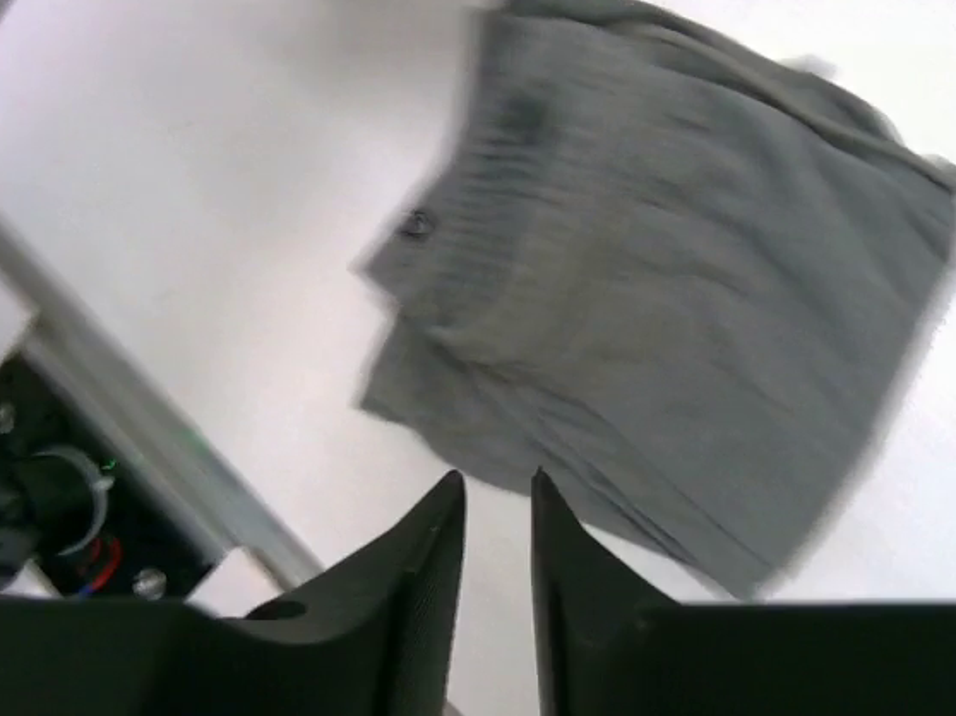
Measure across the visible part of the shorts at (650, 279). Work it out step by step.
Physical span ≈ 24.9 cm
Edge pixels: (439, 177), (890, 395)
Span in pixels = √((890 − 439)² + (395 − 177)²) = 501 px
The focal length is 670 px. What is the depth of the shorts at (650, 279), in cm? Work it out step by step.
Depth = focal length × physical span / span in pixels = 670 × 24.9 / 501 = 33.3 cm
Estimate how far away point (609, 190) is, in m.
0.337
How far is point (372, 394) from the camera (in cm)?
37.0
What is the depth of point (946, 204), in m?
0.306
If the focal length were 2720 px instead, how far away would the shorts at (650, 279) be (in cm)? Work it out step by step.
Depth = focal length × physical span / span in pixels = 2720 × 24.9 / 501 = 135.2 cm
